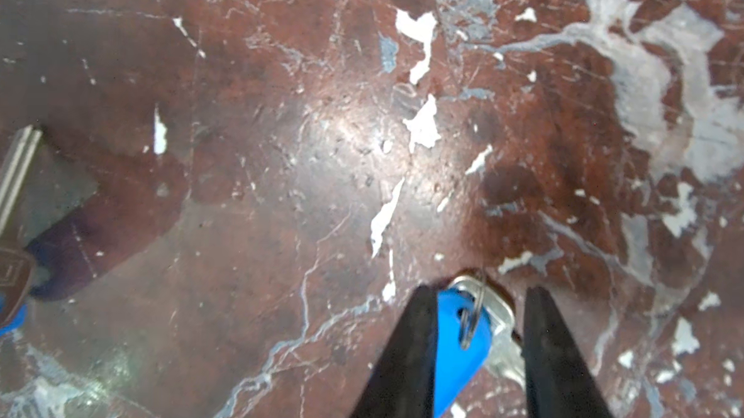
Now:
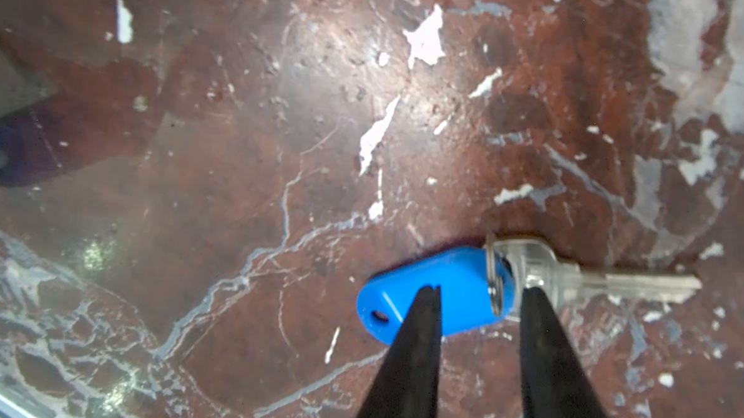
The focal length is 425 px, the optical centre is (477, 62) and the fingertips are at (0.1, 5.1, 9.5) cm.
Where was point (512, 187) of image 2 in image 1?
[514, 256]
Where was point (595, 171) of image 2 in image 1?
[588, 233]
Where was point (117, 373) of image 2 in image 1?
out of view
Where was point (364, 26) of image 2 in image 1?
[369, 119]
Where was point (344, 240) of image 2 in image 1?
[360, 325]
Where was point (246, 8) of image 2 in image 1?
[266, 113]
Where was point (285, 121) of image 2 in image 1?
[302, 212]
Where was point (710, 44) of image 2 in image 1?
[670, 106]
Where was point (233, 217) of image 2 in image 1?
[255, 312]
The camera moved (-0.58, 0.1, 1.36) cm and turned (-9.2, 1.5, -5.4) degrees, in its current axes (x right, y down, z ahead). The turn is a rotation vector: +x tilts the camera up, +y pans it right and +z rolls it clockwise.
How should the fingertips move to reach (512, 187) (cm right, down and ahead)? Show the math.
Same point in image 1: (514, 256)
Lens distortion: small
With the camera's turn undone = (514, 256) rotated by (9.2, -1.5, 5.4) degrees = (487, 180)
Shift in x = 487 − 512 = -25 px
Pixels from centre = 487 − 477 = 10 px
Depth = (focal length × move right − pixels from centre × move ahead) ÷ shift = (425 × (-0.58) − 10 × 1.36) ÷ (-25) = (-246.5 − 13.6) ÷ (-25) = -260.1 ÷ (-25) = 10.4 cm
Right of the camera ≈ 0.9 cm
Down from the camera ≈ 2.8 cm
From the fingertips = (right, down, depth) − fingertips = (0.9, 2.8, 10.4) − (0.1, 5.1, 9.5) = (0.8, -2.3, 0.9) cm
If I closed now, would that point be between the fingertips? no
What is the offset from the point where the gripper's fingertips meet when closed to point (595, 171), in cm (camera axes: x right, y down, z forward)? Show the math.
Same point in image 1: (588, 233)
Lens distortion: small
With the camera's turn undone = (588, 233) rotated by (9.2, -1.5, 5.4) degrees = (558, 166)
Shift in x = 558 − 595 = -37 px
Pixels from centre = 558 − 477 = 81 px
Depth = (focal length × move right − pixels from centre × move ahead) ÷ shift = (425 × (-0.58) − 81 × 1.36) ÷ (-37) = (-246.5 − 110.16) ÷ (-37) = -356.66 ÷ (-37) = 9.6 cm
Right of the camera ≈ 2.7 cm
Down from the camera ≈ 2.3 cm
From the fingertips = (right, down, depth) − fingertips = (2.7, 2.3, 9.6) − (0.1, 5.1, 9.5) = (2.6, -2.8, 0.1) cm
If I closed now, would that point be between the fingertips? no
